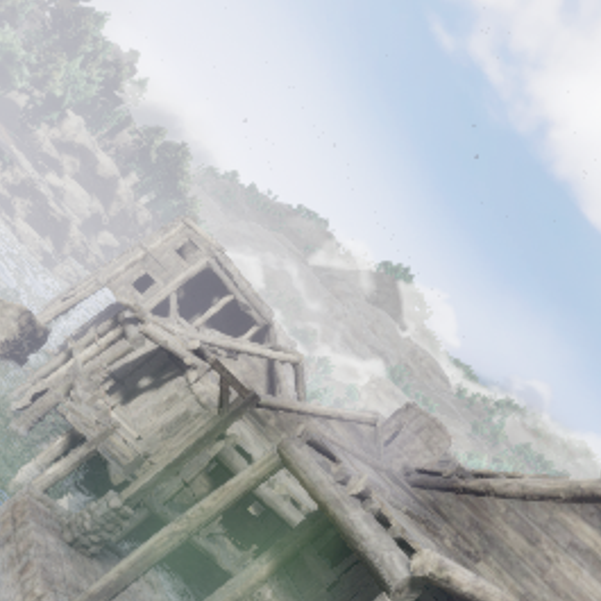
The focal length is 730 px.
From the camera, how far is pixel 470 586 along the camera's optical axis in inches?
407

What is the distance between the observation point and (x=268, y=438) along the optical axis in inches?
946

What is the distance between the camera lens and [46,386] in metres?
28.0

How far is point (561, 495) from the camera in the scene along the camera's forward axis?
1163 cm

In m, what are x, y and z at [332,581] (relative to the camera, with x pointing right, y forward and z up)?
(0.63, 13.38, -5.31)

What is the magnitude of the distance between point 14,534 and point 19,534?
5.9 inches

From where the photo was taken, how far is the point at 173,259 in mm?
41619

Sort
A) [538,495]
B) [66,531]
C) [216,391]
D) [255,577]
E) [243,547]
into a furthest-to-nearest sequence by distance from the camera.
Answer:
1. [216,391]
2. [243,547]
3. [66,531]
4. [255,577]
5. [538,495]

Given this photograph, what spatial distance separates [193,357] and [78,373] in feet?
12.3

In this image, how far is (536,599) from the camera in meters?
10.9

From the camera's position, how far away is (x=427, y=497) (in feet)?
45.6

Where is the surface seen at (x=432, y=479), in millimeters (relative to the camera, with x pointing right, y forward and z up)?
(2641, 13970, -3574)

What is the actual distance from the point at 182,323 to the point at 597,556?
27.0 meters

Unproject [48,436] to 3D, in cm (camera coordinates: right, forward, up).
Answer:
(-817, 2684, -479)

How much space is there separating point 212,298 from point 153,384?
1543 cm

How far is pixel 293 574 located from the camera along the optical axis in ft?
46.9

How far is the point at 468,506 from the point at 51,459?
13277mm

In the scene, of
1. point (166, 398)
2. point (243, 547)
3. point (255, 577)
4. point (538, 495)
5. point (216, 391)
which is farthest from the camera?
point (166, 398)

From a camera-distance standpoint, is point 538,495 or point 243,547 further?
point 243,547

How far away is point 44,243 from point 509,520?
7544 centimetres

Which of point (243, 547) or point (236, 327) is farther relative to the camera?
point (236, 327)

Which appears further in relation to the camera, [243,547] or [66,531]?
[243,547]

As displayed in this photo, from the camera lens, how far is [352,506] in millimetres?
11659
